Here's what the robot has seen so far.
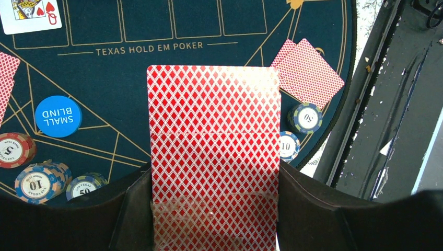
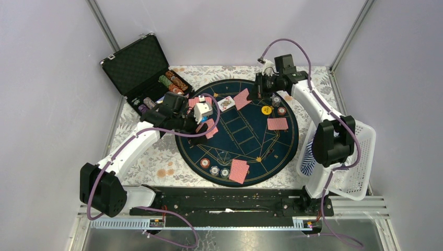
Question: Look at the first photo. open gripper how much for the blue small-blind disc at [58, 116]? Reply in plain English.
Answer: A grasp on the blue small-blind disc at [58, 116] requires a jaw opening of about 53 mm.

